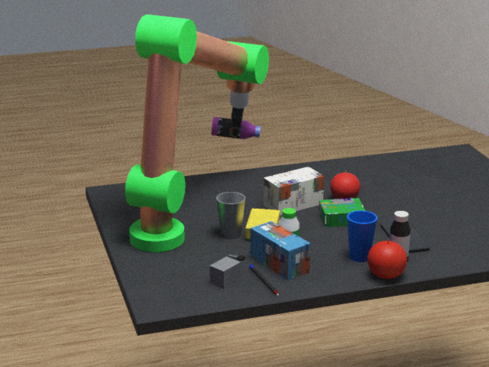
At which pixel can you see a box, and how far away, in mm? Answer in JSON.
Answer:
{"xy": [293, 189], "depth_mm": 2457}

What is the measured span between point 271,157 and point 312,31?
63.07 inches

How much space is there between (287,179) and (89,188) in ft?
1.708

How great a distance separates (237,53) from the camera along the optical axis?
243.3cm

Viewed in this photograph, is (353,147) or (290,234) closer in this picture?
(290,234)

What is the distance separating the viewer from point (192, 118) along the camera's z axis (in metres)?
5.436

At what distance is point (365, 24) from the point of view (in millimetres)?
5854

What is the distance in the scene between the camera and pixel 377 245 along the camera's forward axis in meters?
2.165

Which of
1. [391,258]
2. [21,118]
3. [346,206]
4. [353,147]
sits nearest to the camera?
[391,258]

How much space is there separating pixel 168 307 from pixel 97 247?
6.752 ft

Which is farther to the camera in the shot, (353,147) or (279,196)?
(353,147)

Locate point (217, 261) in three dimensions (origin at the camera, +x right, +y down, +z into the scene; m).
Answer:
(-0.058, 0.167, 2.158)

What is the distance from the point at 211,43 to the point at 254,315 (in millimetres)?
643

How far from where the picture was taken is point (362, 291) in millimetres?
2141

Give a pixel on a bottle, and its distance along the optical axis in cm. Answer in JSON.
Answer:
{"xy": [400, 231], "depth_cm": 220.8}

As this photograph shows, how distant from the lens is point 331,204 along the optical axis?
2.439 metres

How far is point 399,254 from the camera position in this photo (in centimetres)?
214.4

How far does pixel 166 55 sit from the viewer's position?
218.3 centimetres

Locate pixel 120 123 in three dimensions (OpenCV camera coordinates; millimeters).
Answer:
(-658, -318, 5367)
